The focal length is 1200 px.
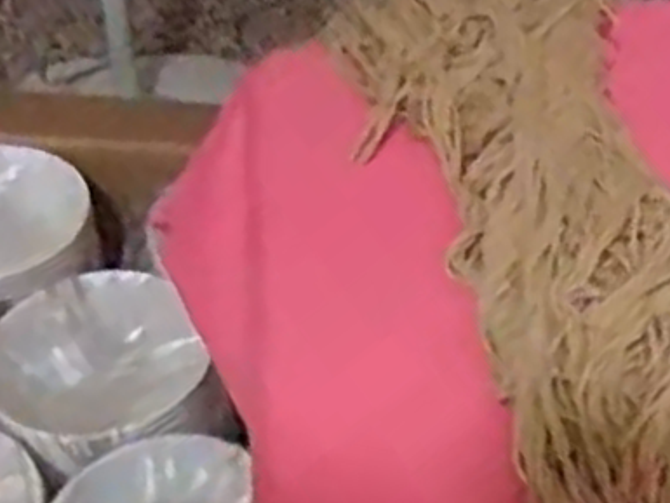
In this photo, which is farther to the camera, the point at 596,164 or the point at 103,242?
the point at 103,242

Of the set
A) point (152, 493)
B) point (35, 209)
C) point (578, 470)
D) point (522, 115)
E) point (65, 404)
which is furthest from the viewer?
point (35, 209)

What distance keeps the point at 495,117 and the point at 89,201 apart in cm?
52.1

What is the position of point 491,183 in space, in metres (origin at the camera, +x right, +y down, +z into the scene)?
(0.066, -0.029, 0.503)

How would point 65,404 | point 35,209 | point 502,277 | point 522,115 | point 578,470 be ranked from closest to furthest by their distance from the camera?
point 578,470 → point 502,277 → point 522,115 → point 65,404 → point 35,209

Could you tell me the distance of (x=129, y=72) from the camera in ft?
6.37

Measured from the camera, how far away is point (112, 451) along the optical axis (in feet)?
2.71

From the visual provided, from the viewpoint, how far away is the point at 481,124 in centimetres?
52.6

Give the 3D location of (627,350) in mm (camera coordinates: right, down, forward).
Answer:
(101, 34, 411)

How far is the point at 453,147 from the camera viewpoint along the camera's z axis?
0.54m

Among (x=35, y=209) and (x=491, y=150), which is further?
(x=35, y=209)

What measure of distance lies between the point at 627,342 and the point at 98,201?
0.64 meters

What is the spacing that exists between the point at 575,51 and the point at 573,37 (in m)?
0.01

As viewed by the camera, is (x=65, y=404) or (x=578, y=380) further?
(x=65, y=404)

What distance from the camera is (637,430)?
1.268ft

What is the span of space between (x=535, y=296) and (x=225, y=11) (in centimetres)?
162.0

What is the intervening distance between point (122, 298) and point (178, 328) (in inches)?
2.09

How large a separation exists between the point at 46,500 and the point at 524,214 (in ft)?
1.50

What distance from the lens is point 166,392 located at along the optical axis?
0.90 meters

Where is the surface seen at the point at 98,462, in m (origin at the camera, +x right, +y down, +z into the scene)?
(-0.159, 0.141, 0.822)

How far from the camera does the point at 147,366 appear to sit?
2.950 feet

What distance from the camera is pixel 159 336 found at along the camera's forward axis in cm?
90.3

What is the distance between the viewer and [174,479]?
0.79 metres
